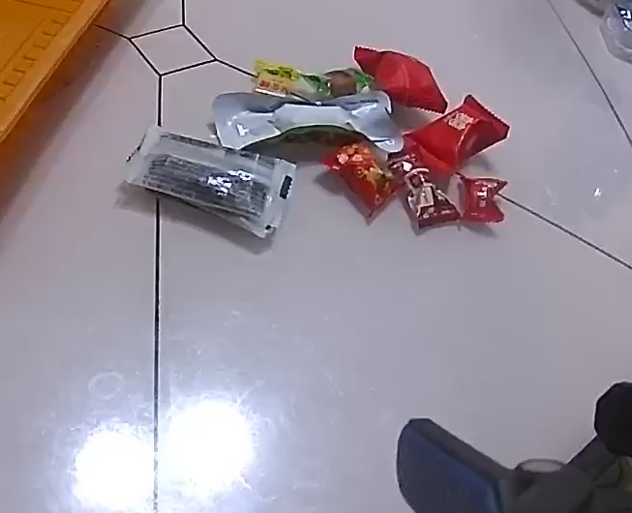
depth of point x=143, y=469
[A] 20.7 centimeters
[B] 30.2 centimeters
[B]
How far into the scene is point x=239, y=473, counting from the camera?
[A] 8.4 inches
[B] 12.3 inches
[B]
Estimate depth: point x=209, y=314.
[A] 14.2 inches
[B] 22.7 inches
[A]
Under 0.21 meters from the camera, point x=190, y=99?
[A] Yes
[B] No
[B]
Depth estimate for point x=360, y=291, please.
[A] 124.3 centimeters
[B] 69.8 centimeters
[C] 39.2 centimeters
[C]
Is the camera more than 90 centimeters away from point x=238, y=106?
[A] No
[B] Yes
[A]
